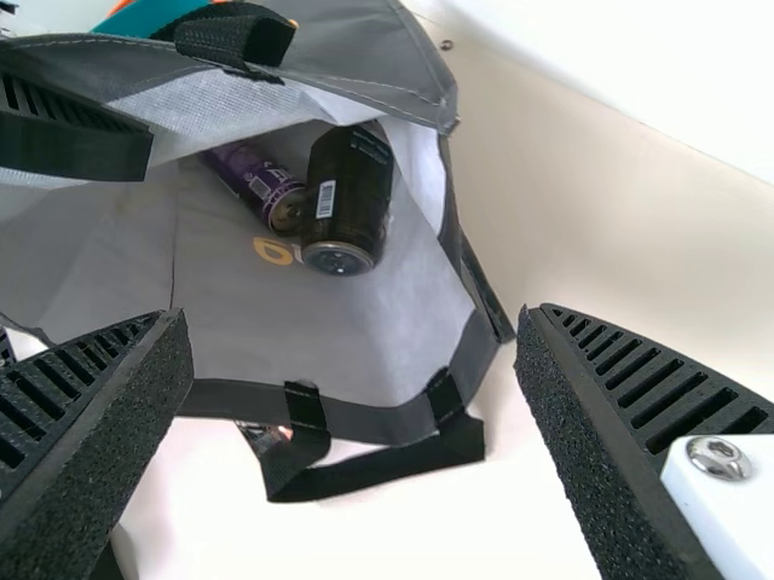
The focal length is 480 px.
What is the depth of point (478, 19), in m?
0.472
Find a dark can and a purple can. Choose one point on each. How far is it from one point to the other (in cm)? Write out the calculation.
Dark can: pixel (351, 162), depth ≈ 39.8 cm
Purple can: pixel (256, 180), depth ≈ 43.8 cm
Gap in the image plane ≈ 9.0 cm
Depth gap = 43.8 - 39.8 = 4.0 cm
Distance = √(gap in the image plane² + depth gap²) = √(9.0² + 4.0²) = 9.8 cm
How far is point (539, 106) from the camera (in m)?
0.450
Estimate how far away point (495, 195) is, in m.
0.425
